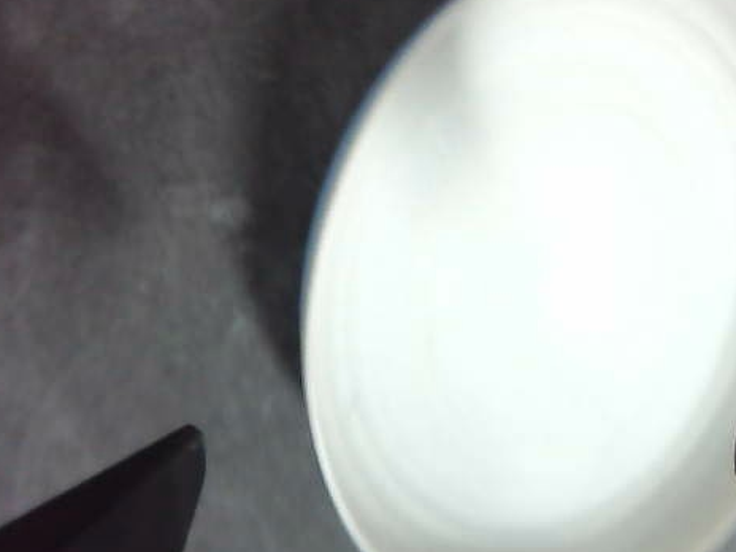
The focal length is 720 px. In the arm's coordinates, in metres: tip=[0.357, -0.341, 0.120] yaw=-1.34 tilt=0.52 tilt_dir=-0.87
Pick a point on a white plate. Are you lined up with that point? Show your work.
White plate: at (579, 259)
Spot straight below the gripper: (347, 347)
Gap right in the picture ≈ 0.078 m
Gap up in the picture ≈ 0.019 m
Picture right, in the arm's axes = (cos(yaw), sin(yaw)) = (cos(-1.34), sin(-1.34)) = (0.229, -0.973)
Picture up, in the arm's axes = (-sin(yaw), cos(yaw)) = (0.973, 0.229)
Move = gap right · picture right + gap up · picture up = 0.078 · (0.229, -0.973) + 0.019 · (0.973, 0.229) = (0.036, -0.072) m
New position = tip + move = (0.357, -0.341) + (0.036, -0.072) = (0.393, -0.413) m
Distance to move = √(0.036² + (-0.072)²) = 0.080 m
Lined up (within 0.02 m)? 0.080 ≥ 0.02, so no
